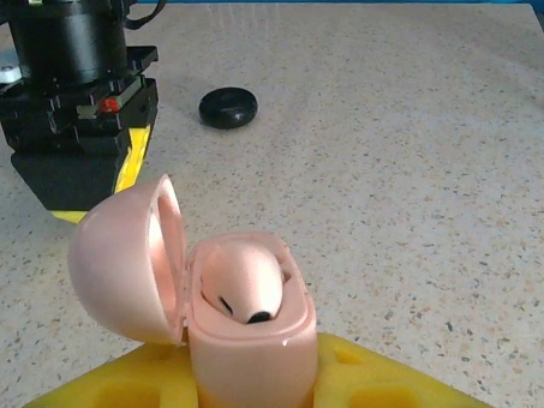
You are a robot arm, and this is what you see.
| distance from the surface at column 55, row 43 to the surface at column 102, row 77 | 2.7 centimetres |
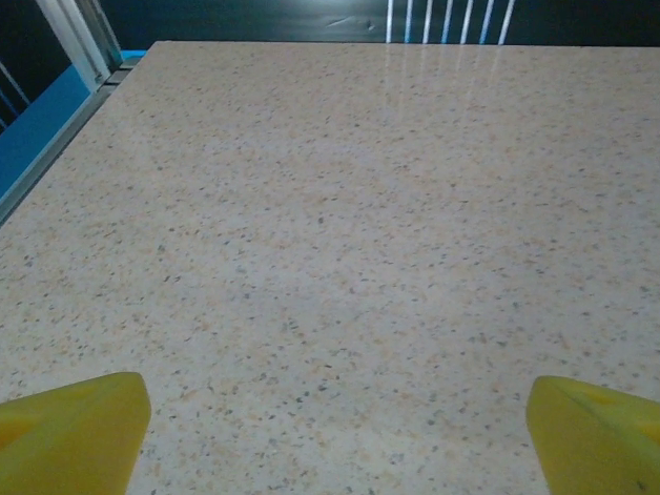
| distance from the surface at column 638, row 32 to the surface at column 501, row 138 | 21.1 centimetres |
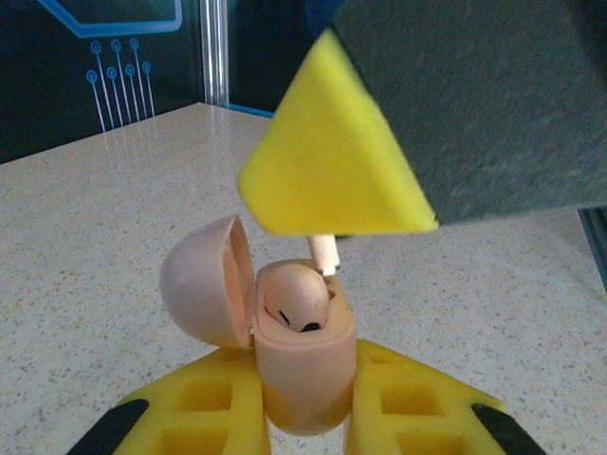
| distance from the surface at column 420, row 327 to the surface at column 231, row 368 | 25.7 centimetres |
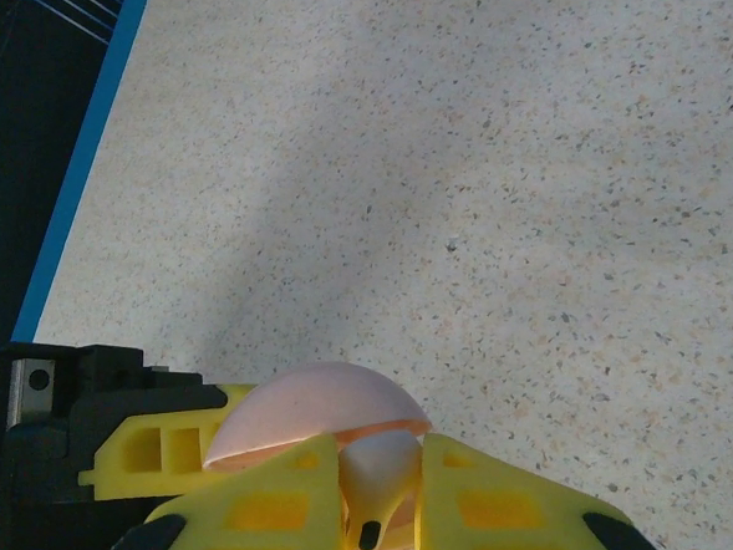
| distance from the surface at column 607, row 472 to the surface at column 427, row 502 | 17.2 centimetres |
